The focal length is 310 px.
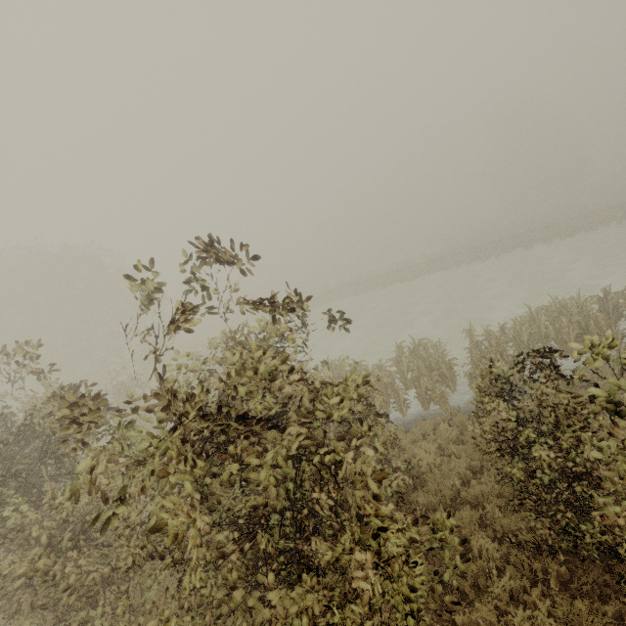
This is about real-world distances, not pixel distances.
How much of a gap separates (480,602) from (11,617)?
8524 millimetres

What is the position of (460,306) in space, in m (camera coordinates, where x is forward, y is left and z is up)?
(23.62, -11.11, 0.48)

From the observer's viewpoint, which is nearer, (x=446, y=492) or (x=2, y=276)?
(x=446, y=492)

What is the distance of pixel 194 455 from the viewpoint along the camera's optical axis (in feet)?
11.8

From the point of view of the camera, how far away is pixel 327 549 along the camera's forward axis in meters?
3.64

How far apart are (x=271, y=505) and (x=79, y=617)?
472 cm

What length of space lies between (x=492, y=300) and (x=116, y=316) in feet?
114

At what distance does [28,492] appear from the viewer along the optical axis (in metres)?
5.84

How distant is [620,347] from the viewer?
10.7 metres

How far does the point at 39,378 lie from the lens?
5.82 m

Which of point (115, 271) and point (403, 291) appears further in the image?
point (403, 291)

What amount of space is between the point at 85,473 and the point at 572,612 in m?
7.32

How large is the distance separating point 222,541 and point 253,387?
233 centimetres

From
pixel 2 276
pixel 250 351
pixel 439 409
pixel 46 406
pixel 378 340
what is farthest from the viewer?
pixel 2 276

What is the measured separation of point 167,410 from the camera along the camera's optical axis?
3145mm

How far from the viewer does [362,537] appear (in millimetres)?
2678

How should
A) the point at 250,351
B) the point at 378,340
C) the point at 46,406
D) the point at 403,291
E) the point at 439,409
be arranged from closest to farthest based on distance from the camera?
the point at 250,351 → the point at 46,406 → the point at 439,409 → the point at 378,340 → the point at 403,291

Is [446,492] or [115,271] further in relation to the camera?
[115,271]

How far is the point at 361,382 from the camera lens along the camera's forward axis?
424cm

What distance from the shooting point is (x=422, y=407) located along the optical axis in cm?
1234

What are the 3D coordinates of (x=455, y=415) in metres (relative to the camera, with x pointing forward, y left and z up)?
(10.79, -4.91, -3.52)
